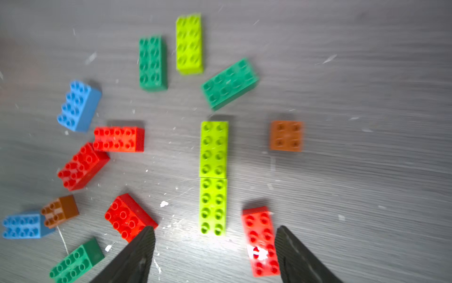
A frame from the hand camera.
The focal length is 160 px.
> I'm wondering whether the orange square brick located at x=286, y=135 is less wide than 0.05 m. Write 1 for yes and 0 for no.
1
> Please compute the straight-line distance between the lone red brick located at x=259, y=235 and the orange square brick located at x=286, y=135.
0.108 m.
